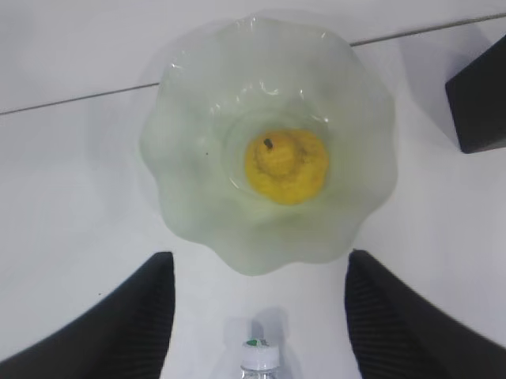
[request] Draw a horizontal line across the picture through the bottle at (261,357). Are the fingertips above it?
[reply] yes
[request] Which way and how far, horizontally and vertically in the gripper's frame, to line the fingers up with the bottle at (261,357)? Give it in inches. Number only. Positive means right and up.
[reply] [0.1, -7.1]
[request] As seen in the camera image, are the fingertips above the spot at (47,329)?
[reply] yes
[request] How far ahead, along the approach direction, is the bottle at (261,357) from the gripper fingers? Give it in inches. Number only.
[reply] 5.7
